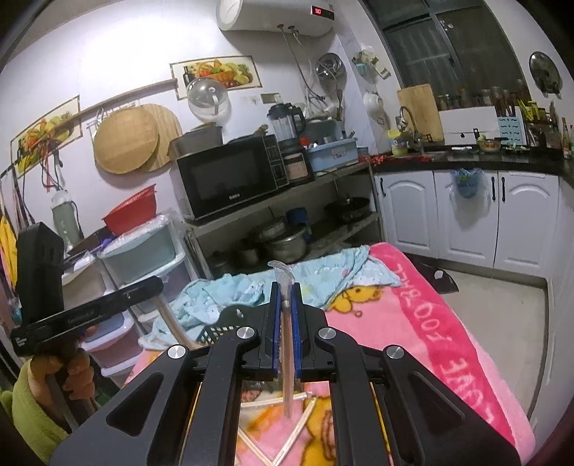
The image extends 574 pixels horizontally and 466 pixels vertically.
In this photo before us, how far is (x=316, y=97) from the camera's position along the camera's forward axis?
58.30 inches

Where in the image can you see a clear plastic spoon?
[281, 274]

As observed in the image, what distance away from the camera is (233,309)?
0.35 meters

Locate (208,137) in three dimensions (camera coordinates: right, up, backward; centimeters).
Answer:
(-31.4, 40.5, -80.4)

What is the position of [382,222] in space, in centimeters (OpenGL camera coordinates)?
(69.4, 9.1, -146.3)

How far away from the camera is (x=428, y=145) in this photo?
1342 millimetres

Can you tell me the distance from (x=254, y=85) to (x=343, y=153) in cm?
75.6

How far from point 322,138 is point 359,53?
96.7 centimetres

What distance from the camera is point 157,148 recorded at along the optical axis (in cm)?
95.8

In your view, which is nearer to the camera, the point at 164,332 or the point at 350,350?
the point at 350,350

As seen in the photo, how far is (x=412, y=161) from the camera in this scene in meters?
1.10

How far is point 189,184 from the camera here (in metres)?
0.78

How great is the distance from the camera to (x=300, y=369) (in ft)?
0.22

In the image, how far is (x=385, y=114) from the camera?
1561 millimetres

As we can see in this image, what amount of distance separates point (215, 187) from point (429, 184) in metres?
1.15

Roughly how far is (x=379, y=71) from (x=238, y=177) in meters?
1.61

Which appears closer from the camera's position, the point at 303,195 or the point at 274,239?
the point at 274,239

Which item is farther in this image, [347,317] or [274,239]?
[274,239]
